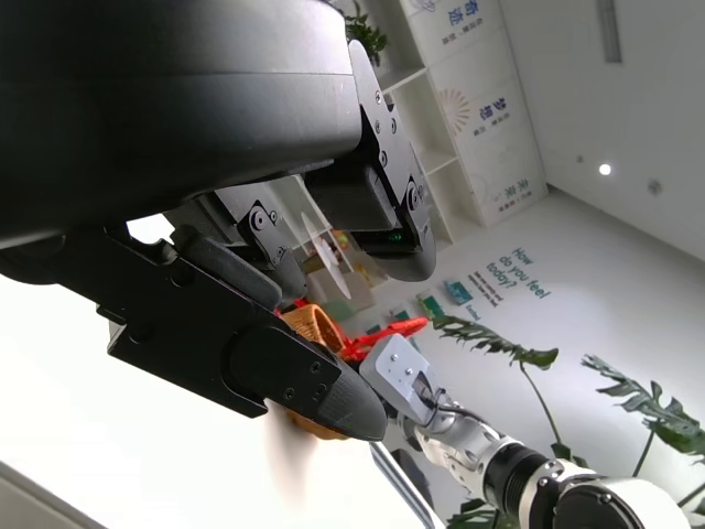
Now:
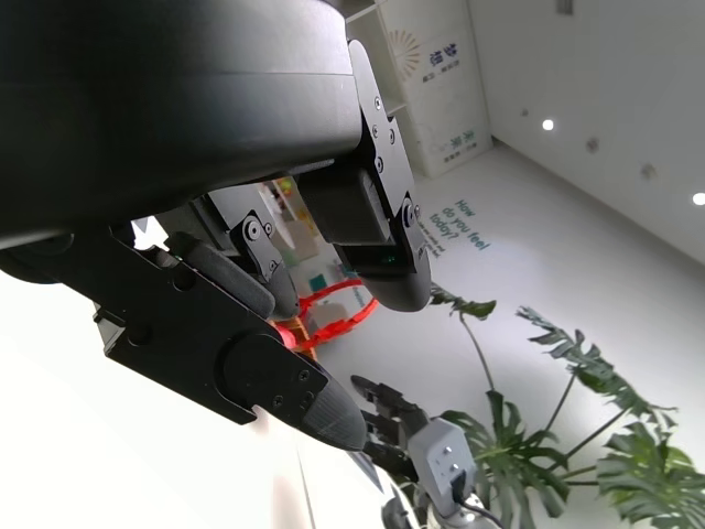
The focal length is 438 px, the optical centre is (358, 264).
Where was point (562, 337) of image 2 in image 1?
[635, 389]
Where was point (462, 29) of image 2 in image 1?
[510, 84]
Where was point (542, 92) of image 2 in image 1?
[596, 137]
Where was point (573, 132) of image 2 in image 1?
[633, 176]
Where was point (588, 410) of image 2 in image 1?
[675, 474]
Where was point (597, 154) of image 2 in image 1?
[661, 196]
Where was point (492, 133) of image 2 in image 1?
[548, 181]
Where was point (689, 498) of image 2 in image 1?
out of view
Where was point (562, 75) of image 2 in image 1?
[616, 120]
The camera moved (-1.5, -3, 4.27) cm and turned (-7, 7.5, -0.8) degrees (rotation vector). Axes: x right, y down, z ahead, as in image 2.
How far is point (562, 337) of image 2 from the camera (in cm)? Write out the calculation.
In image 1: (635, 389)
Lens distortion: small
Without the rotation = (635, 389) rotated by (7, -7.5, 0.8) degrees = (553, 329)
Shift in x = 553 - 562 = -9 px, too small to triangulate
Depth by eye ≈ 208.1 cm
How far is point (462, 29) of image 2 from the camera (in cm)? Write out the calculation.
In image 1: (510, 84)
Lens distortion: small
Without the rotation = (510, 84) rotated by (7, -7.5, 0.8) degrees = (458, 28)
Shift in x = 458 - 462 = -4 px, too small to triangulate
Depth by eye ≈ 352.2 cm
